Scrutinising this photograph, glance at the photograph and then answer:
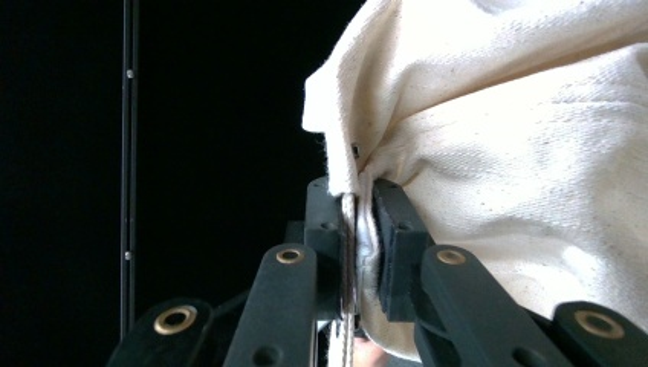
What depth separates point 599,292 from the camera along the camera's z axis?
0.356 ft

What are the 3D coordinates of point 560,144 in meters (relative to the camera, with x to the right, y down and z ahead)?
(0.089, -0.015, 0.124)

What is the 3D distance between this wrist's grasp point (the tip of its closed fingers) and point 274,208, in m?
1.12

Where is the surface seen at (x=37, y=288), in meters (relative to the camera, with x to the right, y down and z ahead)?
(-0.784, 0.288, 0.904)

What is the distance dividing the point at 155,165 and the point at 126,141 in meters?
0.10

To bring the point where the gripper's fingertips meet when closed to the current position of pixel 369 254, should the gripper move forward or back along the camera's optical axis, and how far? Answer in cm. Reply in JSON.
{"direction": "back", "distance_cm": 2.4}

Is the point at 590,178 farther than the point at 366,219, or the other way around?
the point at 590,178

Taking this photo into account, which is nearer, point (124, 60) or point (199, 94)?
point (124, 60)

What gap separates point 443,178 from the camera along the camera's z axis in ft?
0.47

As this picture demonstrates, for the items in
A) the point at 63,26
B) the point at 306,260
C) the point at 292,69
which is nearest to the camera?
the point at 306,260

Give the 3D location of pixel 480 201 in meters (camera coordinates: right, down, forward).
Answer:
(0.064, 0.007, 0.134)

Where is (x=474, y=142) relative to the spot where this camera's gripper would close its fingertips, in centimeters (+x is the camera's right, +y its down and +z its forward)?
(5.1, -2.3, 1.9)

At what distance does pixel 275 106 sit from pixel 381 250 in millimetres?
1136

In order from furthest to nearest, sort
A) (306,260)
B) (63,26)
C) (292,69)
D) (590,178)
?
1. (292,69)
2. (63,26)
3. (590,178)
4. (306,260)

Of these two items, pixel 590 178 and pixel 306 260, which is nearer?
pixel 306 260

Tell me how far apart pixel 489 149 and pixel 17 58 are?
1121mm

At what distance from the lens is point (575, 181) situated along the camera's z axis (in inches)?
4.67

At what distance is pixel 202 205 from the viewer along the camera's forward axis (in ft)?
3.56

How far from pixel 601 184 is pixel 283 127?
1.12 meters

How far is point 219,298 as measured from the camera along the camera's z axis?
3.777 ft

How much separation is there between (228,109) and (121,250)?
0.54 metres

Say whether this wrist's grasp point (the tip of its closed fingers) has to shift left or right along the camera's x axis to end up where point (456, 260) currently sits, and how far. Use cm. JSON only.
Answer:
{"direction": "right", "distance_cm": 2.1}

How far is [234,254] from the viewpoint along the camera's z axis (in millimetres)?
1159

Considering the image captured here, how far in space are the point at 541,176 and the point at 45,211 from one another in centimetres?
113.4

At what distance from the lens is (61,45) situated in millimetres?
861

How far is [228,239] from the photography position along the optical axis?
44.98 inches

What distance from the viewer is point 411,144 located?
5.38 inches
